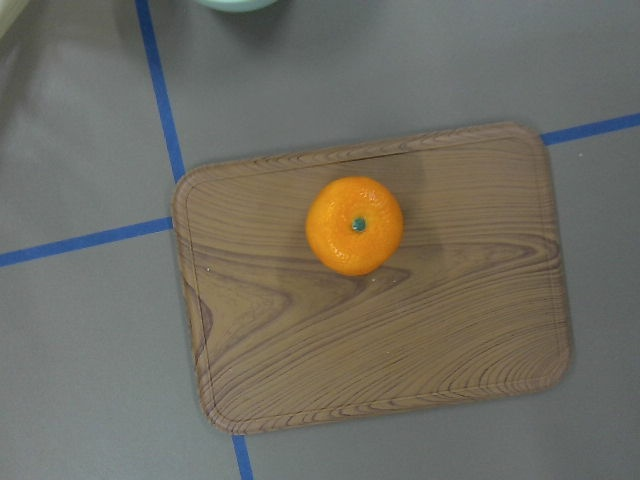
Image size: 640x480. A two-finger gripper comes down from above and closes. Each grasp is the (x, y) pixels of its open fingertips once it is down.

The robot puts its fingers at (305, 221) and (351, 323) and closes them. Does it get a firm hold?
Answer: No

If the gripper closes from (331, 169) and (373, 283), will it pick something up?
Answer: Yes

